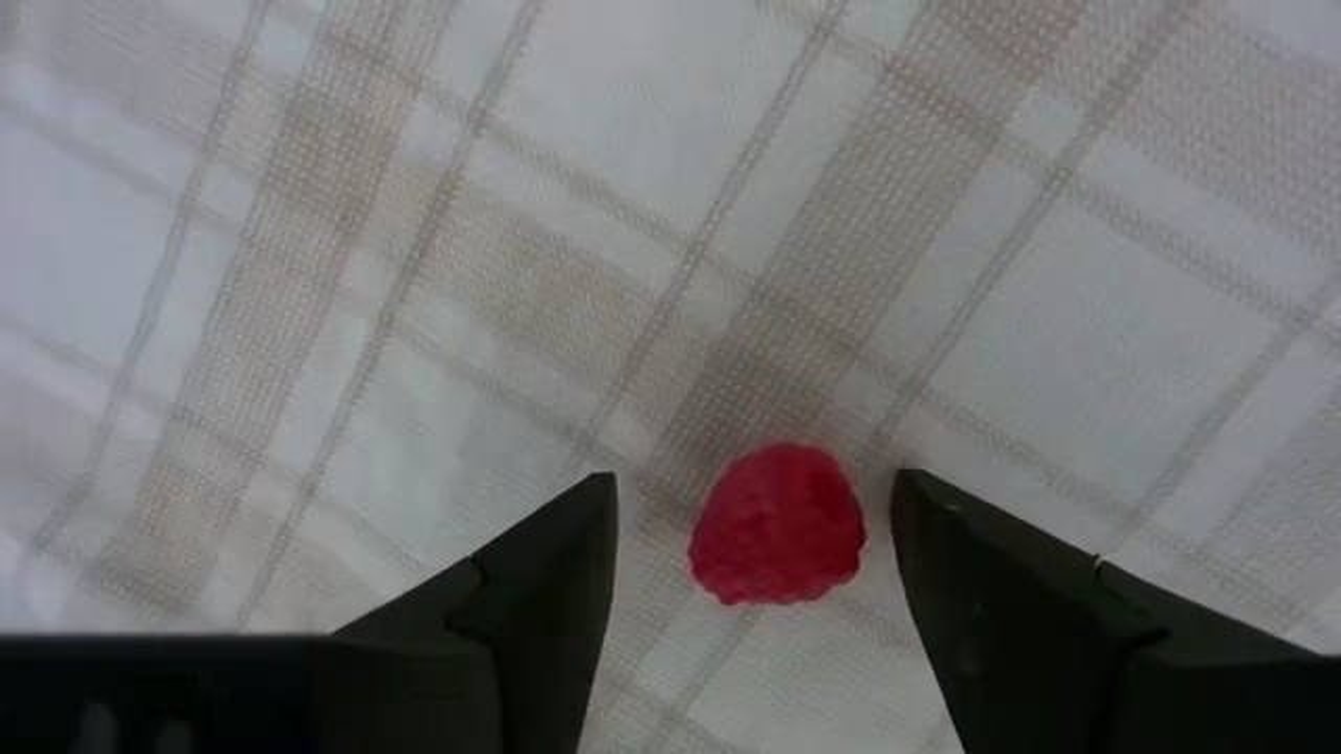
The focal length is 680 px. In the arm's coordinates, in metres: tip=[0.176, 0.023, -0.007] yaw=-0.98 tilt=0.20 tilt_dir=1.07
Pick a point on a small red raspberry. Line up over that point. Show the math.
Small red raspberry: pixel (778, 522)
Spot straight below the gripper: (739, 502)
Gap right in the image ≈ 0.005 m
Gap up in the image ≈ 0.002 m
Image right, in the arm's axes = (cos(yaw), sin(yaw)) = (cos(-0.98), sin(-0.98)) = (0.557, -0.830)
Image up, in the arm's axes = (-sin(yaw), cos(yaw)) = (0.830, 0.557)
Move = gap right × image right + gap up × image up = 0.005 × (0.557, -0.830) + 0.002 × (0.830, 0.557) = (0.004, -0.003) m
Goal = tip + move = (0.176, 0.023) + (0.004, -0.003) = (0.180, 0.020) m
Distance to move = √(0.004² + (-0.003)²) = 0.005 m
Already lined up (within 0.02 m)? 0.005 < 0.02, so yes
